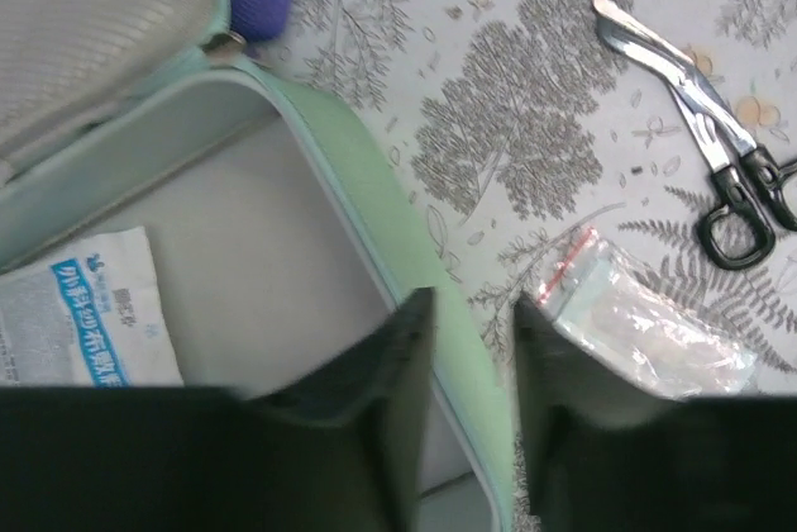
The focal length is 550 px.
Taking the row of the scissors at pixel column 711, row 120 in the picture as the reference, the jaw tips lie below it.
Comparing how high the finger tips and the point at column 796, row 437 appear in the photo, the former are higher.
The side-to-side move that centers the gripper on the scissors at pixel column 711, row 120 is 109 millimetres to the right.
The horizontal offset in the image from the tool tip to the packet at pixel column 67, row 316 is 191 millimetres to the left.
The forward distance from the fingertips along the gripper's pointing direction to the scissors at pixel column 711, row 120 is 119 millimetres.
